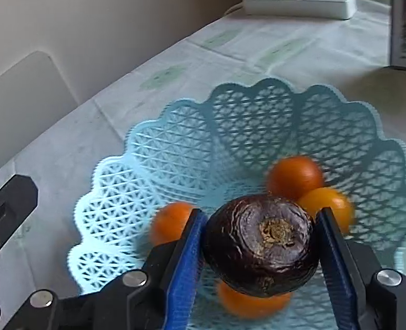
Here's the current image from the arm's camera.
**How far is it from point (228, 4) over to the light blue lattice basket located at (264, 102)? Roughly is fine.**
About 68 cm apart.

**From the camera's point of view, which is nearer: point (228, 4) or the white power strip located at (301, 3)?**
The nearer one is the white power strip located at (301, 3).

**How far are point (374, 196) and the dark purple round fruit located at (259, 245) from each other? Roughly is fine.**
About 11 cm.

**Of point (103, 277) and the dark purple round fruit located at (259, 245), which sits deeper in the scene?**
Point (103, 277), it's more distant.

**What's the length of the vector from the white power strip located at (301, 3) to point (103, 277)? Roughly is fine.**
44 cm

**Range to point (247, 104)? Roughly is fine.**
Its depth is about 26 cm.

**Give the depth of the light blue lattice basket located at (264, 102) relative to the camera. Roughly is fine.**
Estimated at 25 cm.

**Based on this photo, what's the distance between point (369, 294) and point (20, 56)? Roughly is fine.**
The distance is about 76 cm.

